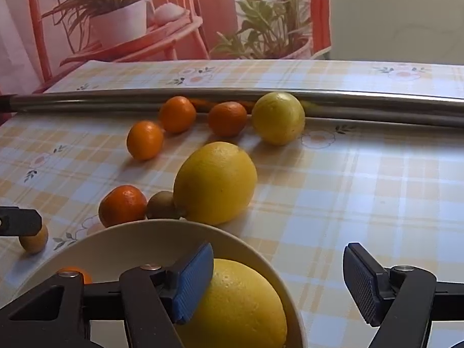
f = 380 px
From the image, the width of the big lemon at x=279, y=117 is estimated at 0.045 meters.
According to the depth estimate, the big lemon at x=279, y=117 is 0.319 meters from the camera.
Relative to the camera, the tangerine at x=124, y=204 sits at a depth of 0.259 meters.
